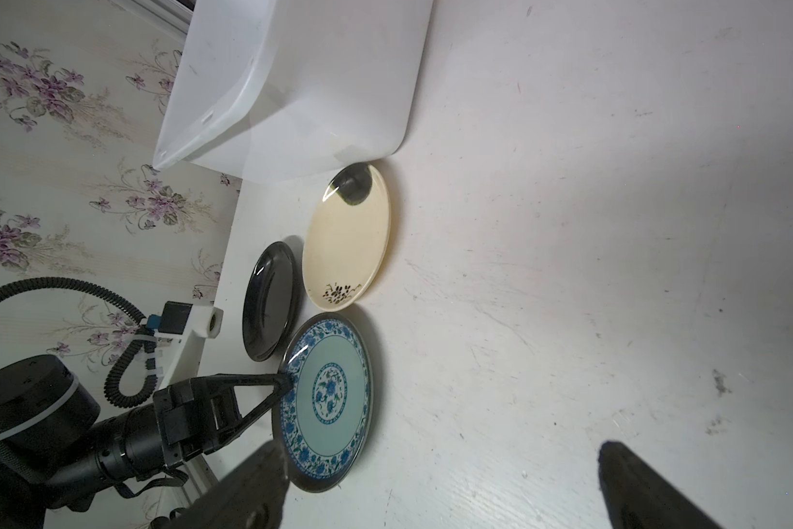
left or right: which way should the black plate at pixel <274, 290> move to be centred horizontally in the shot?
right

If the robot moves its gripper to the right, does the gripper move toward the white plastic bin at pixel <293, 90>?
no

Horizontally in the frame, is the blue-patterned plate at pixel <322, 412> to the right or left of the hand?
left

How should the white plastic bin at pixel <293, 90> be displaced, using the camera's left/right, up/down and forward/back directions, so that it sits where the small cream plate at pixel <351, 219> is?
right: 0.8 centimetres, down: 6.8 centimetres and forward: 12.8 centimetres

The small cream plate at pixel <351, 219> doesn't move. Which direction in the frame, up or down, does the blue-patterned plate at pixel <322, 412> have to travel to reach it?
up

